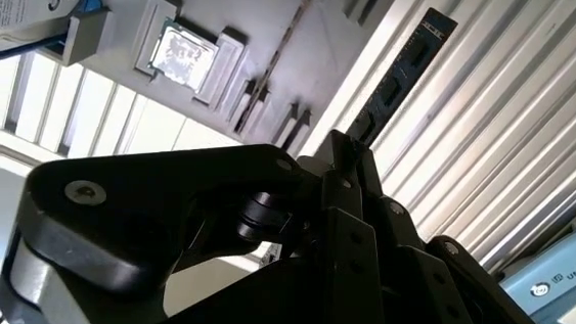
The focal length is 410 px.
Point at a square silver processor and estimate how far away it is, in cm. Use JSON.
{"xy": [182, 55], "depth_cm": 26.9}
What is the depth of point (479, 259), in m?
0.392
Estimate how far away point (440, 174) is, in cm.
34.3
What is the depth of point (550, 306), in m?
0.374
